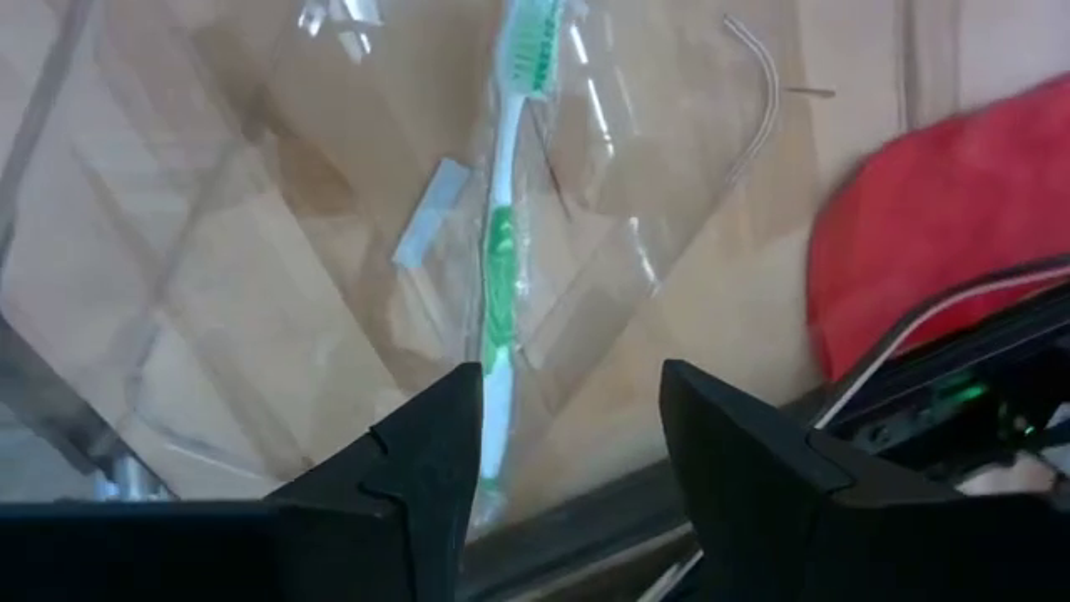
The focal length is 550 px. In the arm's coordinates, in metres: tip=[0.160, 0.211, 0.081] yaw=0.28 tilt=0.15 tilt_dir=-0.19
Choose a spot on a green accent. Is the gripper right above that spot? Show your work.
Green accent: pixel (499, 265)
Where the gripper would land: (528, 244)
Error right in the image ~ -0.011 m
Error up in the image ~ -0.007 m
Image right, in the arm's axes = (cos(yaw), sin(yaw)) = (cos(0.28), sin(0.28)) = (0.961, 0.276)
Image up, in the arm's axes = (-sin(yaw), cos(yaw)) = (-0.276, 0.961)
Move = error right * image right + error up * image up = -0.011 * (0.961, 0.276) + (-0.007) * (-0.276, 0.961) = (-0.009, -0.010) m
Target = tip + move = (0.160, 0.211) + (-0.009, -0.010) = (0.151, 0.201) m
Distance to move = sqrt((-0.009)**2 + (-0.010)**2) = 0.013 m
Lined up (within 0.02 m)? 0.013 < 0.02, so yes
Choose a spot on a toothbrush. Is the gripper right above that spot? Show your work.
Toothbrush: pixel (525, 52)
Where the gripper would land: (528, 244)
Error right in the image ~ -0.001 m
Error up in the image ~ 0.061 m
Image right, in the arm's axes = (cos(yaw), sin(yaw)) = (cos(0.28), sin(0.28)) = (0.961, 0.276)
Image up, in the arm's axes = (-sin(yaw), cos(yaw)) = (-0.276, 0.961)
Move = error right * image right + error up * image up = -0.001 * (0.961, 0.276) + 0.061 * (-0.276, 0.961) = (-0.018, 0.058) m
Target = tip + move = (0.160, 0.211) + (-0.018, 0.058) = (0.142, 0.269) m
Distance to move = sqrt((-0.018)**2 + 0.058**2) = 0.061 m
Lined up (within 0.02 m)? 0.061 >= 0.02, so no
